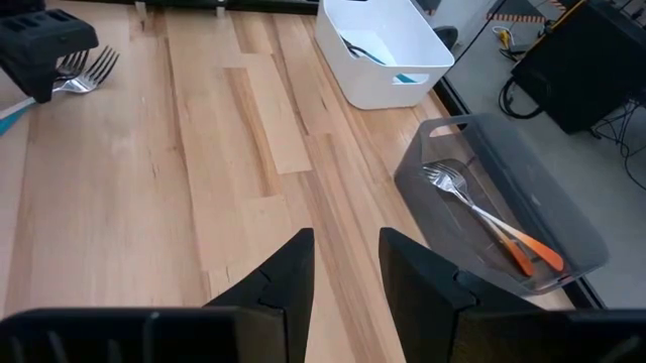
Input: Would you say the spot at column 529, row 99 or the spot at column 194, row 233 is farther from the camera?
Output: The spot at column 529, row 99.
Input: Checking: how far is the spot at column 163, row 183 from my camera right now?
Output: Around 32.4cm.
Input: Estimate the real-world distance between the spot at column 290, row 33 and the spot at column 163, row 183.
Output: Around 31.7cm.
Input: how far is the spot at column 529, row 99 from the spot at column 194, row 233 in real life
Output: Around 246.5cm.
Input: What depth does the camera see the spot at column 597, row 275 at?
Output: Around 152.4cm.
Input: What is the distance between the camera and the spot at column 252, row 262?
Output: Around 30.5cm.
